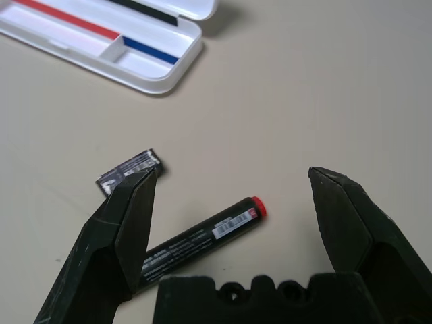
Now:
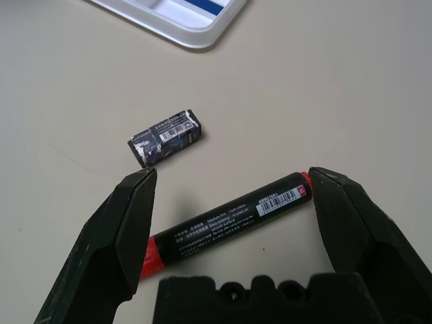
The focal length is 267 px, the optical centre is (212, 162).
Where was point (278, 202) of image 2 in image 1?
[232, 225]
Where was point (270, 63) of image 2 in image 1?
[221, 104]
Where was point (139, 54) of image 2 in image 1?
[105, 102]
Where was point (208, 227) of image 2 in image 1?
[170, 252]
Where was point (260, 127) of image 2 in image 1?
[215, 159]
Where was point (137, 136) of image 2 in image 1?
[104, 175]
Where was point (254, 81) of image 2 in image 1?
[208, 120]
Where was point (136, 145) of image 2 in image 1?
[103, 184]
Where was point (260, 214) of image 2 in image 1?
[217, 237]
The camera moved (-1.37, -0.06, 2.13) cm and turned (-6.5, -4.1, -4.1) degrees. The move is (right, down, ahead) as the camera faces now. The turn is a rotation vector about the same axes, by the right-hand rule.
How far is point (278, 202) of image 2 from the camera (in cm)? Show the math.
In image 1: (232, 225)
Lens distortion: small
With the camera's turn undone = (232, 225) rotated by (6.5, 4.1, 4.1) degrees = (247, 196)
Parallax in x = 247 - 278 = -31 px
Pixels from centre = 247 - 212 = 35 px
Depth = (focal length · move right - pixels from centre · move ahead) / parallax = (267 · (-1.37) - 35 · 2.13) / (-31) = (-365.79 - 74.55) / (-31) = -440.34 / (-31) = 14.2 cm
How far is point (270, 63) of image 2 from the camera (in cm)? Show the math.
In image 1: (221, 104)
Lens distortion: small
With the camera's turn undone = (221, 104) rotated by (6.5, 4.1, 4.1) degrees = (246, 72)
Parallax in x = 246 - 270 = -24 px
Pixels from centre = 246 - 212 = 34 px
Depth = (focal length · move right - pixels from centre · move ahead) / parallax = (267 · (-1.37) - 34 · 2.13) / (-24) = (-365.79 - 72.42) / (-24) = -438.21 / (-24) = 18.3 cm
